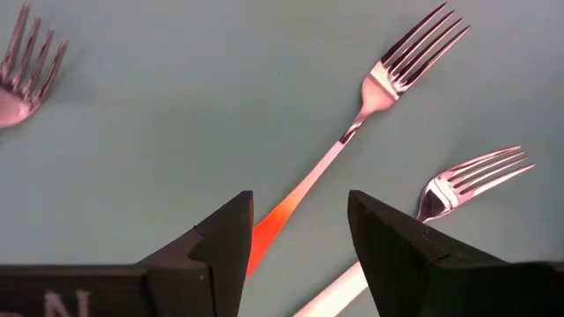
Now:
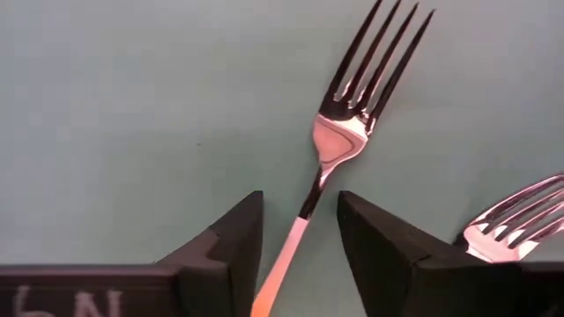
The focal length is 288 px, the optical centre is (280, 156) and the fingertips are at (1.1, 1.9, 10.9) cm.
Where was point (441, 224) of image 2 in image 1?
[423, 166]
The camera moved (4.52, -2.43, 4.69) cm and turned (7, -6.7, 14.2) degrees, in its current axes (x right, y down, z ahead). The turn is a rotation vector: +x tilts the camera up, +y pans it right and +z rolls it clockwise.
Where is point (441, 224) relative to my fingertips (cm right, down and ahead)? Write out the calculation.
In image 1: (423, 166)
Lens distortion: small
With the camera's turn undone = (423, 166) rotated by (-7, 6.7, -14.2) degrees = (471, 161)
Shift in y = 161 - 224 = -63 px
Pixels from centre = 161 - 156 = 5 px
Depth = (focal length × move down - pixels from centre × move ahead) / shift = (288 × (-2.43) - 5 × 4.69) / (-63) = (-699.84 - 23.45) / (-63) = -723.29 / (-63) = 11.5 cm
Right of the camera = (x - centre x) × depth / focal length = (441 - 280) × 11.5 / 288 = 6.4 cm
Down from the camera = (y - centre y) × depth / focal length = (224 - 156) × 11.5 / 288 = 2.7 cm
From the fingertips = (right, down, depth) - fingertips = (6.4, 2.7, 11.5) - (1.1, 1.9, 10.9) = (5.3, 0.8, 0.6) cm
Is that point where the fingertips would close? no
